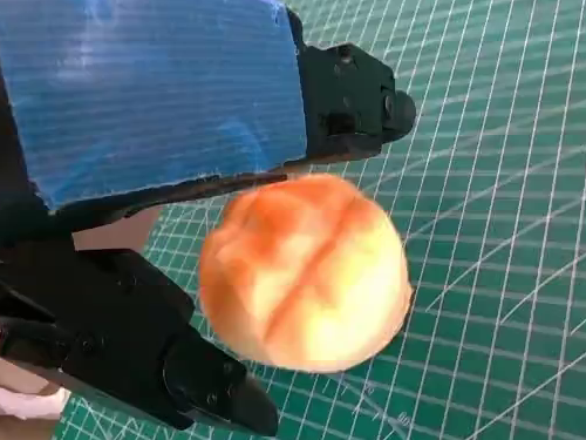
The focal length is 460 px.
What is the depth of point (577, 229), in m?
0.15
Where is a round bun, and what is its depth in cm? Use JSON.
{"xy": [305, 289], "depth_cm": 14.4}
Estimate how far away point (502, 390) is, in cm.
13.9
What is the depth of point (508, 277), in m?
0.15
